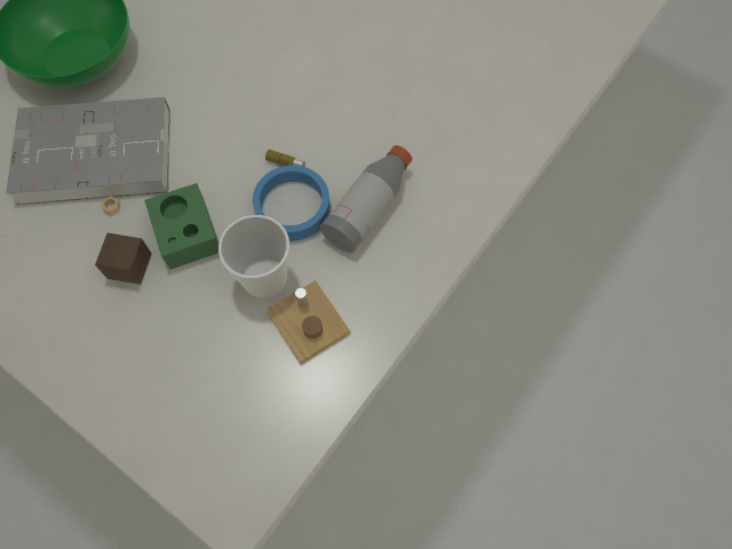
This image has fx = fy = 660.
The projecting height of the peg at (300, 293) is 3cm.
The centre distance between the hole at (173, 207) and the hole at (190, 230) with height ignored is 4cm.
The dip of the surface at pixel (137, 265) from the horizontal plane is 89 deg.
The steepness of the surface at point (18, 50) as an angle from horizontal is 43 deg.
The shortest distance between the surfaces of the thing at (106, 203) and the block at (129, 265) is 5cm.
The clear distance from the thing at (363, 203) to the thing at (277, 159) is 8cm.
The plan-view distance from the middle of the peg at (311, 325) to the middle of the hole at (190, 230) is 18cm.
